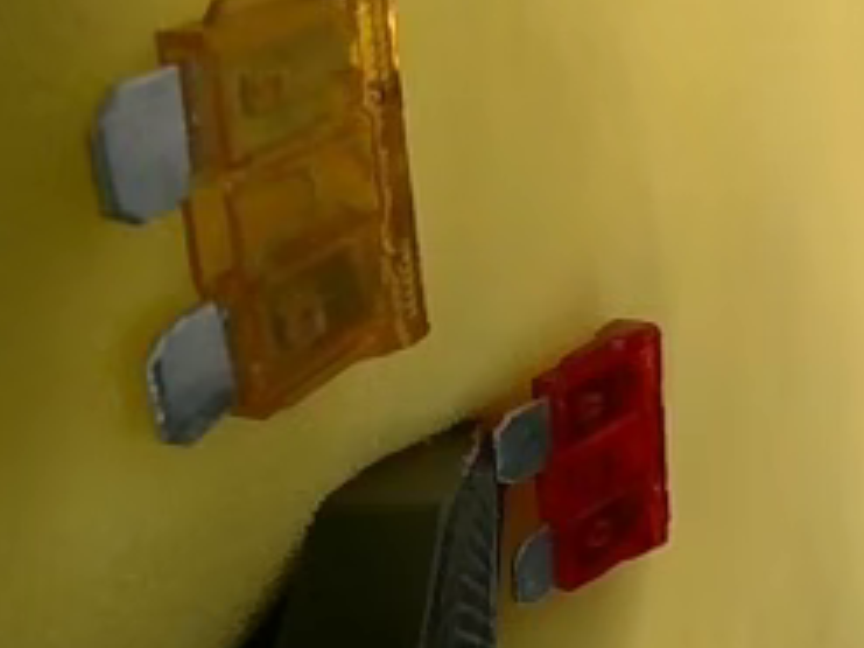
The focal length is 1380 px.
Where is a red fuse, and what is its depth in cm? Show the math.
Position in the image: (582, 439)
Edge pixels: (576, 350), (588, 581)
Size in the image = √((588 − 576)² + (581 − 350)²) = 231 px
True size ≈ 1.8 cm
Distance from the camera = focal length × true size ÷ size in the image = 1380 × 1.8 ÷ 231 = 10.8 cm
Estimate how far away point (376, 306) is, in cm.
7.4
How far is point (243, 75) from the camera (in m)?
0.067
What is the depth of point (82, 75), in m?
0.062
